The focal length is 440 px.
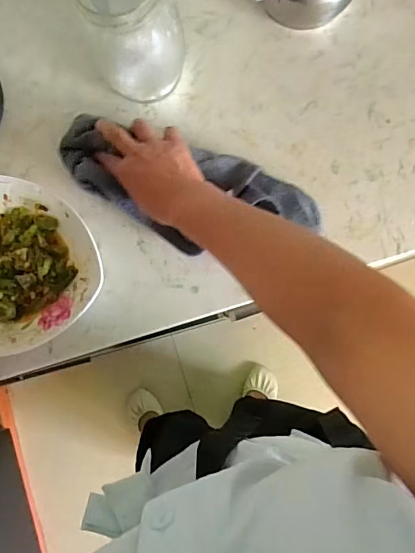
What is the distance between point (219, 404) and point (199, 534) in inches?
41.21

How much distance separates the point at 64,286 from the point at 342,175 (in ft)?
1.107

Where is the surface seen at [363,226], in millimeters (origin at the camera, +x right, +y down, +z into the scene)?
(174, -55, 497)

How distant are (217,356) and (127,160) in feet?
2.842

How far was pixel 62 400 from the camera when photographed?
1.237 metres

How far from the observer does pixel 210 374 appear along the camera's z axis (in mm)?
1242

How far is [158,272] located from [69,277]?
0.100 meters

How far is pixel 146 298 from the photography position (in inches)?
19.77

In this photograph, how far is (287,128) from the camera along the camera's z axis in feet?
1.684

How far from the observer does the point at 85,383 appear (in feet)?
4.061

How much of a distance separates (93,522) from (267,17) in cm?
55.7

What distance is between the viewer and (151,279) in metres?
0.505

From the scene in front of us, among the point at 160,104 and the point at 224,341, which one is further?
the point at 224,341

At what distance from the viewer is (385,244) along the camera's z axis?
19.47 inches

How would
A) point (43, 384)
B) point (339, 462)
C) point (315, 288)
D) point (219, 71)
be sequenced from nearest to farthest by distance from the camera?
point (339, 462) < point (315, 288) < point (219, 71) < point (43, 384)

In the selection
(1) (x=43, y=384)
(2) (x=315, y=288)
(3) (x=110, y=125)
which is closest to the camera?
(2) (x=315, y=288)

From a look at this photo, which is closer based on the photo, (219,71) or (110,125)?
(110,125)

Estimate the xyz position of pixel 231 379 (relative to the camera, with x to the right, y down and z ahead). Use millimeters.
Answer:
(66, 288, 1232)

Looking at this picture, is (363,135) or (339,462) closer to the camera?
(339,462)

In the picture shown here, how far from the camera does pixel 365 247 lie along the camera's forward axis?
1.621ft

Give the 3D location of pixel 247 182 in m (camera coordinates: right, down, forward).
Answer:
(0.042, -0.098, 0.462)

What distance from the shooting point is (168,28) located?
0.420 meters

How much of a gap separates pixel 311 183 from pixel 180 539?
39.5 centimetres
